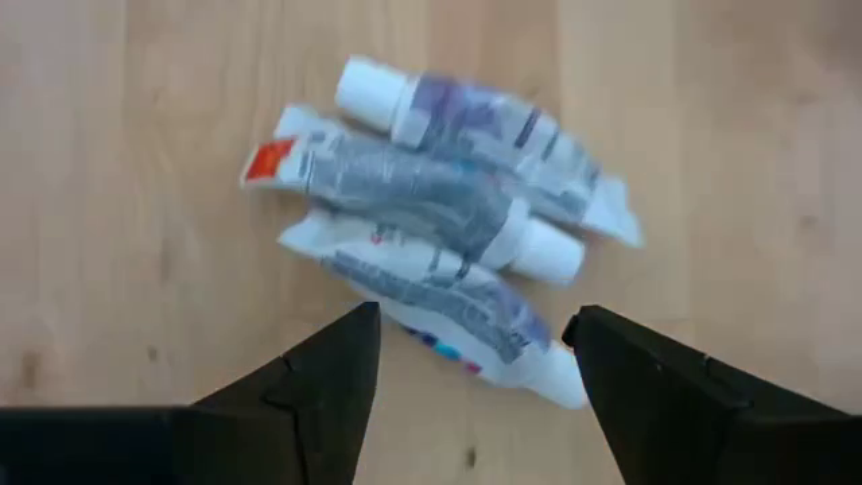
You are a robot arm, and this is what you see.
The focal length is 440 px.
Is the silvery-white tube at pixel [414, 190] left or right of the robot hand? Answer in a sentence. Relative to the end effector, the silvery-white tube at pixel [414, 190] falls on the left.
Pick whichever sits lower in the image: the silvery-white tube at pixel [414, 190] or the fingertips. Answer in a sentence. The fingertips are lower in the image.
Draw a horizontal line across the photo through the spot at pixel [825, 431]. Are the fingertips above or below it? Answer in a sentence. The fingertips appear above the spot at pixel [825, 431] in the photo.
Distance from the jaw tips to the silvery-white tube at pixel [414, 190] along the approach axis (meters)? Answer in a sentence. Moving straight along its axis, the tool tip reaches the level of the silvery-white tube at pixel [414, 190] after 0.020 m.
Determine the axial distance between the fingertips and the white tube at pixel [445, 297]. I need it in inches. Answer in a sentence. Ignoring sideways offset, the white tube at pixel [445, 297] is ahead of the fingertips along the gripper's pointing direction by 0.6 in.
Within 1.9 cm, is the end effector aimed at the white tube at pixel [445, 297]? yes
